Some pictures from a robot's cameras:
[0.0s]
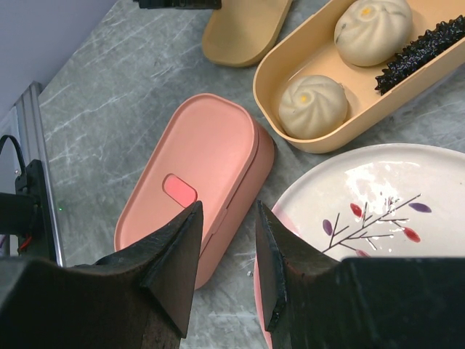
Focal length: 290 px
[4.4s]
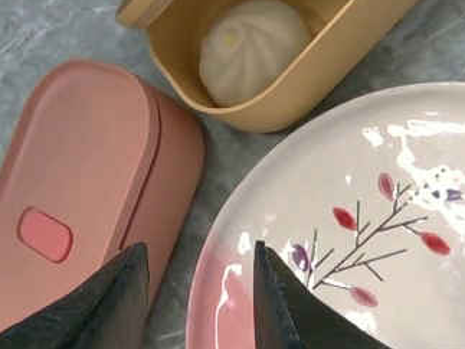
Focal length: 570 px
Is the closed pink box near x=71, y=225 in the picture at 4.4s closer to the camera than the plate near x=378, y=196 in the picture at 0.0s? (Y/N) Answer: N
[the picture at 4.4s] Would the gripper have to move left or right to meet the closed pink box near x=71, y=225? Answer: left
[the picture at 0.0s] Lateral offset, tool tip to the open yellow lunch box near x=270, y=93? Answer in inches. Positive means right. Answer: +1.4
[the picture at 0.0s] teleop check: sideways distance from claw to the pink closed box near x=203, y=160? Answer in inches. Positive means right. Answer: -1.0
